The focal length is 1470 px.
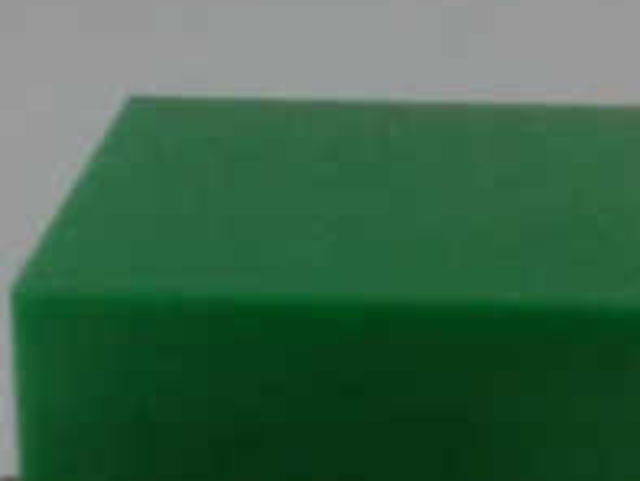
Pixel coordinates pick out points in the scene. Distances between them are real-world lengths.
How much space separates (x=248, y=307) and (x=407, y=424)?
0.014 m

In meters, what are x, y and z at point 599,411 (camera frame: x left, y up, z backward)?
(-0.019, -0.012, -0.101)

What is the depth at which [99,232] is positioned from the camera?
11.2cm

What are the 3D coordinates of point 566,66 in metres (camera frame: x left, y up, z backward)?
(-0.039, 0.028, -0.234)

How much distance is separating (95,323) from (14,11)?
14.8 centimetres

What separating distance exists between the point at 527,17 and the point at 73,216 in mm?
133

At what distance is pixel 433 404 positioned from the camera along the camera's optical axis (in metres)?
0.100

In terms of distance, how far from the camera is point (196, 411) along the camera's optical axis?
10.1 centimetres

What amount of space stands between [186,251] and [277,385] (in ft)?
0.044

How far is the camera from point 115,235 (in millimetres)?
111

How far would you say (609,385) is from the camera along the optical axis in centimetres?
10.1

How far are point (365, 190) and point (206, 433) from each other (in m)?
0.031

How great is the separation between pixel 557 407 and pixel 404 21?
0.463ft

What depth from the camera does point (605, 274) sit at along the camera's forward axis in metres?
0.106

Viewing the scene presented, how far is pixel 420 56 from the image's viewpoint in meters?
0.235

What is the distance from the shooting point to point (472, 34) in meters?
0.234

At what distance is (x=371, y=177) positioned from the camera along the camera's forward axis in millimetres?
128

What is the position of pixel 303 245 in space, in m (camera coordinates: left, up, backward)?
(0.001, 0.000, -0.109)
